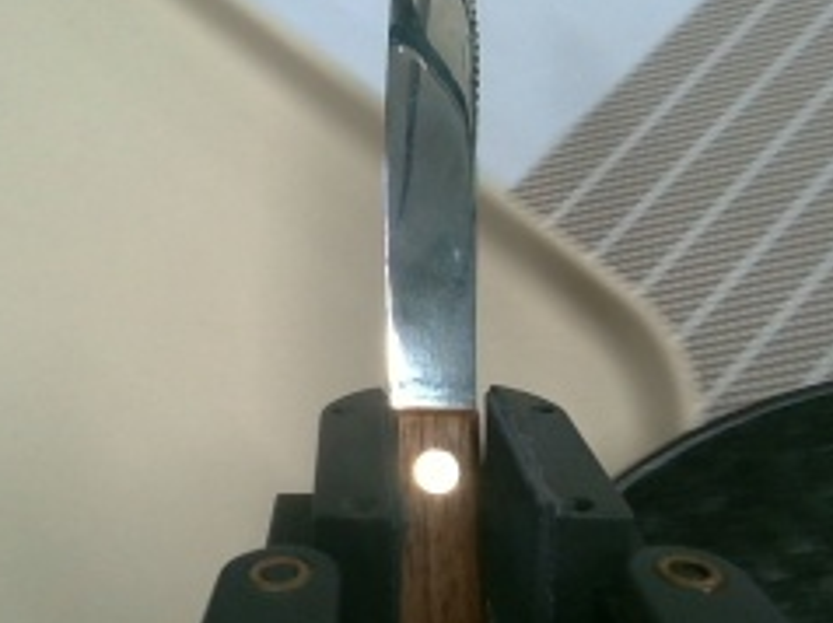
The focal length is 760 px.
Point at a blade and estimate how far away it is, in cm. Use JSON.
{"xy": [432, 29], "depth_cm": 11.0}
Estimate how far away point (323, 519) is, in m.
0.08
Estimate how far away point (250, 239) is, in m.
0.18
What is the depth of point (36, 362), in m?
0.17
